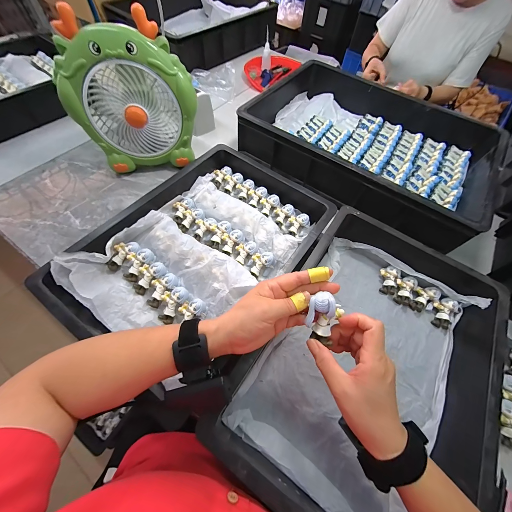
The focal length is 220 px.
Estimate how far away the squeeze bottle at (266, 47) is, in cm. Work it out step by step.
Edge pixels: (266, 25), (265, 70)
True size ≈ 17.9 cm
Size in the image = √((266 - 265)² + (70 - 25)²) = 45 px
Depth = focal length · true size / size in the image = 220 · 17.9 / 45 = 87.5 cm
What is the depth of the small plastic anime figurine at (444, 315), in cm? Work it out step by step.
Edge pixels: (450, 298), (438, 328)
True size ≈ 6.2 cm
Size in the image = √((450 - 438)² + (328 - 298)²) = 32 px
Depth = focal length · true size / size in the image = 220 · 6.2 / 32 = 42.6 cm
